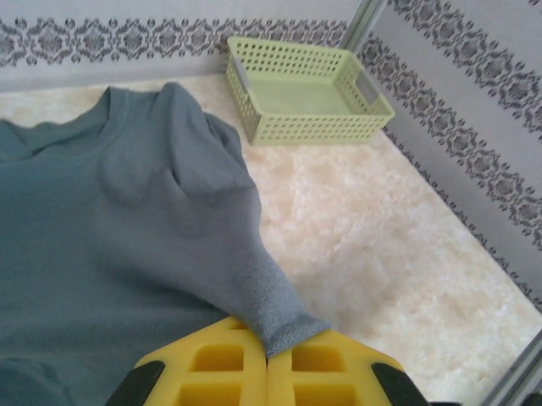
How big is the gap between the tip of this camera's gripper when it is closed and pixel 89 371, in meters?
0.28

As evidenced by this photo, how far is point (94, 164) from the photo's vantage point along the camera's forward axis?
429 mm

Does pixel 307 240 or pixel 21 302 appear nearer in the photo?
pixel 21 302

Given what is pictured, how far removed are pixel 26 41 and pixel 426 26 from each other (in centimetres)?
70.7

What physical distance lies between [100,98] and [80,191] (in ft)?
0.69

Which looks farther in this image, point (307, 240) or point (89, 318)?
point (307, 240)

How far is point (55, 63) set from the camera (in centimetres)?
50.9

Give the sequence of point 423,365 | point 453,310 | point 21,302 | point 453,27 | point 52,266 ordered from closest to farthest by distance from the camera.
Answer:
point 21,302 → point 52,266 → point 423,365 → point 453,310 → point 453,27

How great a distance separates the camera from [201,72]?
65.9cm

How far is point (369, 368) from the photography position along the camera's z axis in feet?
0.20

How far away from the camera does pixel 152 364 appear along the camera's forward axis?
6.3cm

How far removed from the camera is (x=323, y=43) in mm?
790

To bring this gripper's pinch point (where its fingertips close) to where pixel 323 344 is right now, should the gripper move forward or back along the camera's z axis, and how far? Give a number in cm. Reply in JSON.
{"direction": "back", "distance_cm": 2.2}

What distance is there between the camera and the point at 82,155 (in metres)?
0.43

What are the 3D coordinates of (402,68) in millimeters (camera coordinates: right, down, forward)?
(306, -305, 737)

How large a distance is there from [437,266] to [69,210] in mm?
561

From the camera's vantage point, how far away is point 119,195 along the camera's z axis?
41.2 cm

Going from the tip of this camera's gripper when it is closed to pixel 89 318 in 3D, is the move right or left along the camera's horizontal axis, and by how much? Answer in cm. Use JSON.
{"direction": "left", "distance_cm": 16.8}

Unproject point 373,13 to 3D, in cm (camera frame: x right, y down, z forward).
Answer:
(24.5, -43.3, 74.3)

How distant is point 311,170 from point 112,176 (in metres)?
0.33

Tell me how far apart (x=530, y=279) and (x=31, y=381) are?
798mm

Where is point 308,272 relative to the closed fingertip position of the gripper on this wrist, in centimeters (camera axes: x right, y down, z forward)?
(6.2, 6.2, 38.8)

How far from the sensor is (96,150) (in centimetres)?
44.4

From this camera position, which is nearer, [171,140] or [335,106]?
[171,140]

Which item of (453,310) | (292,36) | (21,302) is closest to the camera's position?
(21,302)

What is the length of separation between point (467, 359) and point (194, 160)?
0.49m

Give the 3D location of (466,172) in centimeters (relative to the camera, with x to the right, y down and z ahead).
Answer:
(41.6, -6.8, 68.4)
